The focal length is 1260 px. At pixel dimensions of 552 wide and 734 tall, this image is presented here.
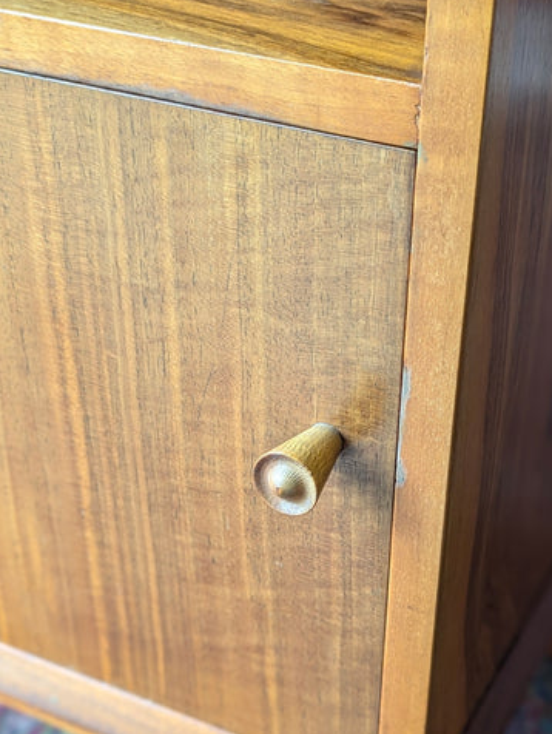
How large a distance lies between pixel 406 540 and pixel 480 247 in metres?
0.13

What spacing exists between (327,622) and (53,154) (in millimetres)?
228

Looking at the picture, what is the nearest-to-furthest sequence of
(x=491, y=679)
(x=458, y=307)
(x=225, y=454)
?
1. (x=458, y=307)
2. (x=225, y=454)
3. (x=491, y=679)

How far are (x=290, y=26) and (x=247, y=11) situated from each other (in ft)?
0.08

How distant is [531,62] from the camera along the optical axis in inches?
18.5

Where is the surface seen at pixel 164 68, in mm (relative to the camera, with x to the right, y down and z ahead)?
(-40, -107, 466)

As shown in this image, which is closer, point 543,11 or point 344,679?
point 543,11

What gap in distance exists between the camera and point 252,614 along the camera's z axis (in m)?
0.57

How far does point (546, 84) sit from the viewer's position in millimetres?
500

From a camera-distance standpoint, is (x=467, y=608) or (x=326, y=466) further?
(x=467, y=608)

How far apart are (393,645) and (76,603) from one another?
0.59 feet

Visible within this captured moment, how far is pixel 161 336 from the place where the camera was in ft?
1.72

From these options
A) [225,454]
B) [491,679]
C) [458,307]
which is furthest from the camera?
[491,679]

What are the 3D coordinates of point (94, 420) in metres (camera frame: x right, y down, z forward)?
(-0.08, 0.02, 0.57)

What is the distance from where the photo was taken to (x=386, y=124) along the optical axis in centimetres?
44

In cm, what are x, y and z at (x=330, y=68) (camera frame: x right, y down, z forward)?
(2, -10, 44)

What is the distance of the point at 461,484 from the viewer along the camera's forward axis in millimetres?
513

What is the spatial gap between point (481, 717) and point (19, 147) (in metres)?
0.36

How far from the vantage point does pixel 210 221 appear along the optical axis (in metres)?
0.49

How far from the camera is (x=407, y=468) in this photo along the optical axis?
49cm

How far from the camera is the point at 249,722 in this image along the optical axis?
23.9 inches

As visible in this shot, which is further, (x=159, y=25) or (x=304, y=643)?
(x=304, y=643)

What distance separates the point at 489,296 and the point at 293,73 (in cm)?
11
